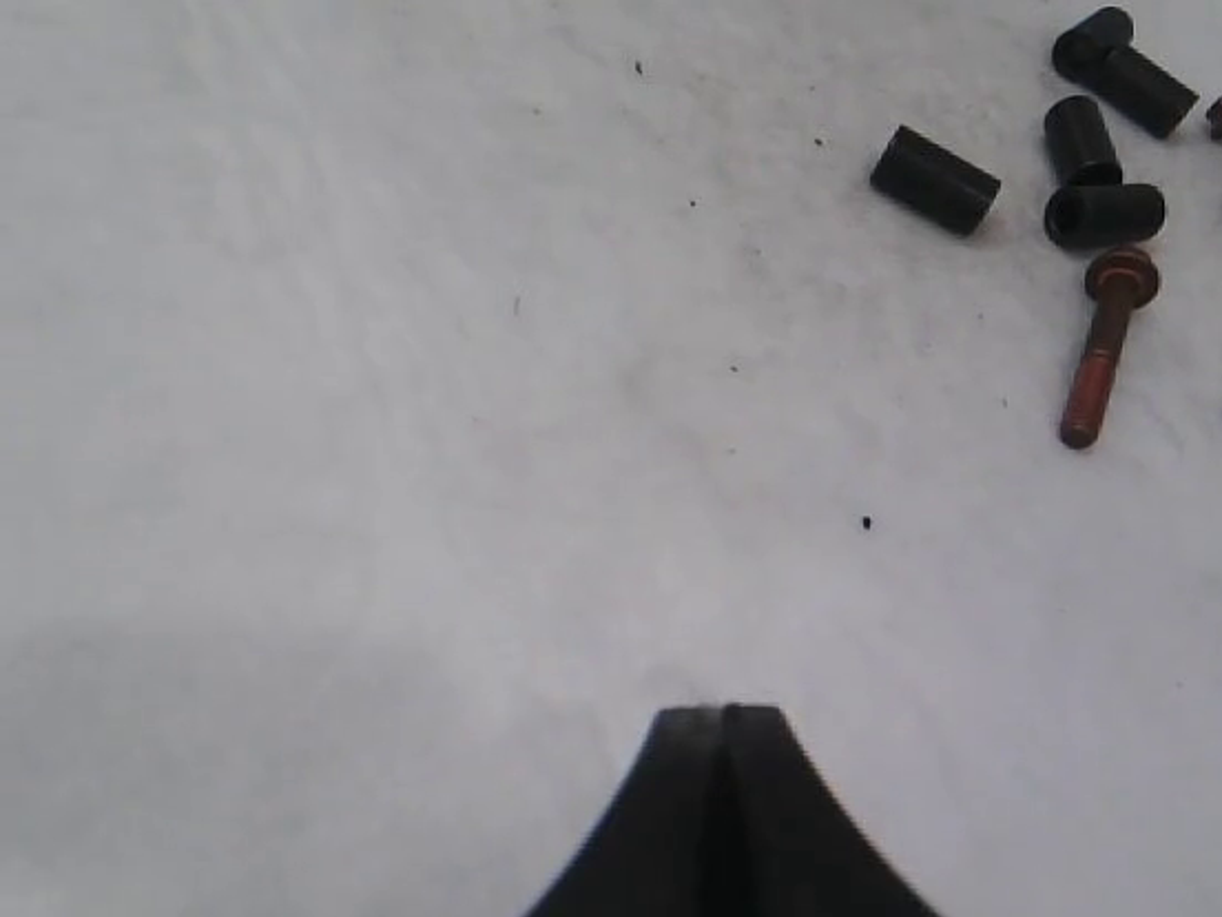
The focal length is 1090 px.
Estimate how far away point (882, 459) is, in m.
0.251
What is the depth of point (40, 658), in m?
0.166
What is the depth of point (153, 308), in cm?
21.0
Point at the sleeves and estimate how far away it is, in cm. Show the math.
Pixel: (935, 180)
Edges: (884, 153), (985, 213)
Span in pixels = sqrt((985 - 884)**2 + (213 - 153)**2) = 117 px
Actual span ~ 3.3 cm
Depth = focal length * actual span / span in pixels = 1090 * 3.3 / 117 = 30.7 cm
